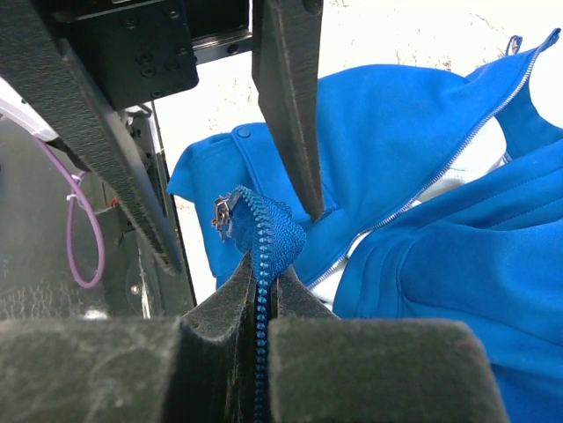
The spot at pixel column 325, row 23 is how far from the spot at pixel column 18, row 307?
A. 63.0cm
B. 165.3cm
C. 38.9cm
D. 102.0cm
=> A
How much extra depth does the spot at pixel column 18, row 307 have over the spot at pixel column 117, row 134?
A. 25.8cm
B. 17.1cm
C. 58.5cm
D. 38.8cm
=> D
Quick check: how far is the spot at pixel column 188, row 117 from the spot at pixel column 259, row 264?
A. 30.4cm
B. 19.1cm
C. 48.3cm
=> C
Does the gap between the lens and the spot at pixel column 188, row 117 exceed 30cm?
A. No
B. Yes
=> B
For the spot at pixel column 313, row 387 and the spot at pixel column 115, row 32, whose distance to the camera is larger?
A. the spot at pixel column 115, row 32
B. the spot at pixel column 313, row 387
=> A
